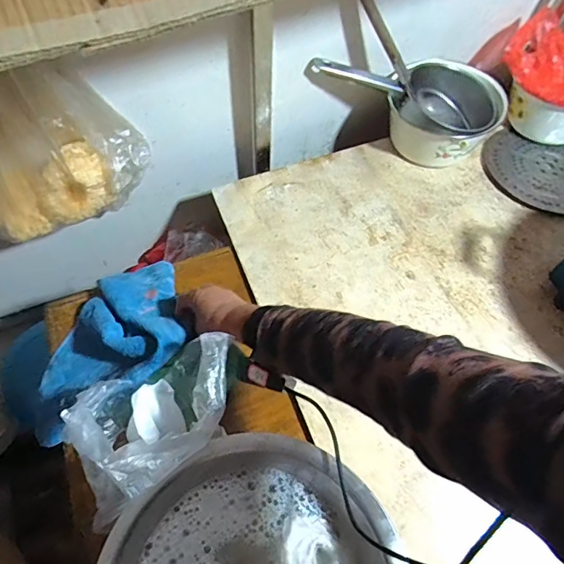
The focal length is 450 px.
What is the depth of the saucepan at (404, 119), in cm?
86.5
